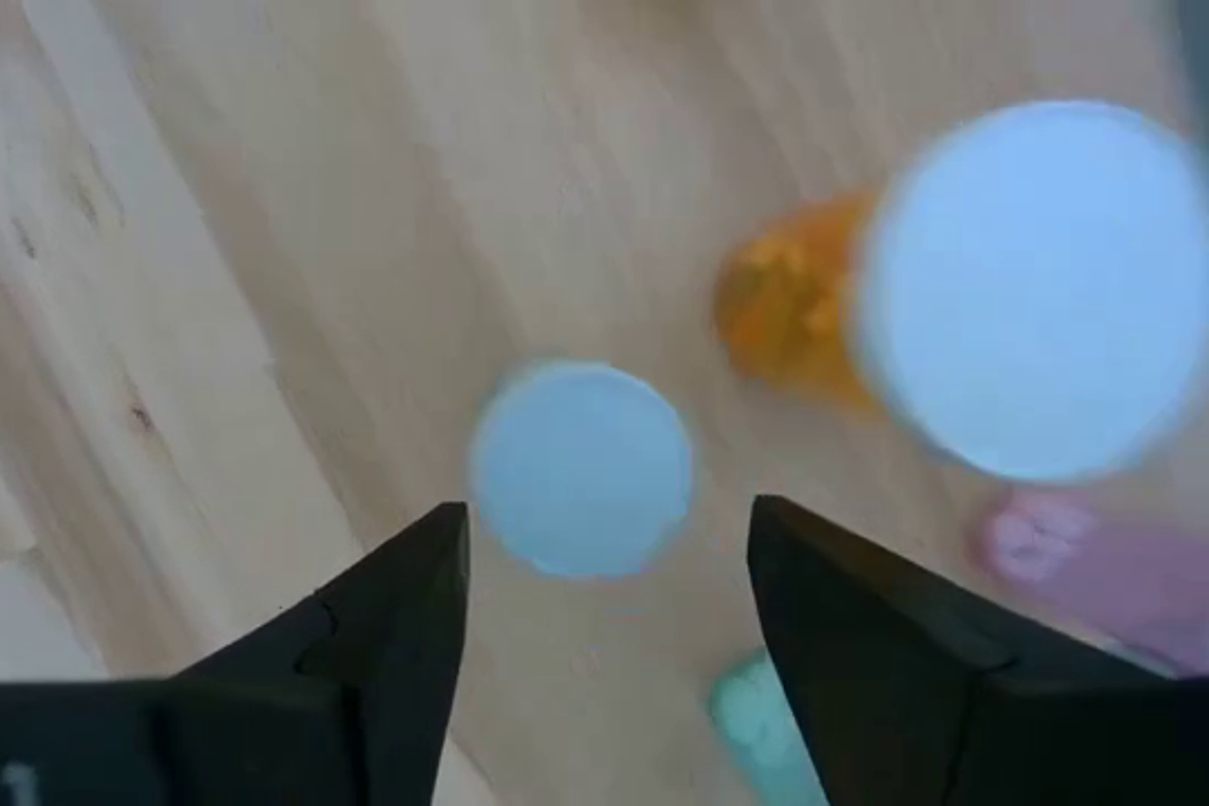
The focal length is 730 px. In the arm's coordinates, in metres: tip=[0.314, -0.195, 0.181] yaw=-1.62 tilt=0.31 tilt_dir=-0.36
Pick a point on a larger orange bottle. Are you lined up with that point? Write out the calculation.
Larger orange bottle: pixel (1035, 292)
Spot straight below the gripper: (609, 528)
Error right in the picture ≈ 0.041 m
Error up in the picture ≈ 0.033 m
Picture right, in the arm's axes = (cos(yaw), sin(yaw)) = (cos(-1.62), sin(-1.62)) = (-0.049, -0.999)
Picture up, in the arm's axes = (-sin(yaw), cos(yaw)) = (0.999, -0.049)
Move = error right · picture right + error up · picture up = 0.041 · (-0.049, -0.999) + 0.033 · (0.999, -0.049) = (0.031, -0.043) m
New position = tip + move = (0.314, -0.195) + (0.031, -0.043) = (0.345, -0.238) m
Distance to move = √(0.031² + (-0.043)²) = 0.053 m
Lined up (within 0.02 m)? 0.053 ≥ 0.02, so no
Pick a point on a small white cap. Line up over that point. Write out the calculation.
Small white cap: pixel (583, 469)
Spot straight below the gripper: (609, 528)
Error right in the picture ≈ -0.008 m
Error up in the picture ≈ 0.013 m
Picture right, in the arm's axes = (cos(yaw), sin(yaw)) = (cos(-1.62), sin(-1.62)) = (-0.049, -0.999)
Picture up, in the arm's axes = (-sin(yaw), cos(yaw)) = (0.999, -0.049)
Move = error right · picture right + error up · picture up = -0.008 · (-0.049, -0.999) + 0.013 · (0.999, -0.049) = (0.013, 0.007) m
New position = tip + move = (0.314, -0.195) + (0.013, 0.007) = (0.327, -0.188) m
Distance to move = √(0.013² + 0.007²) = 0.015 m
Lined up before moving (within 0.02 m)? 0.015 < 0.02, so yes
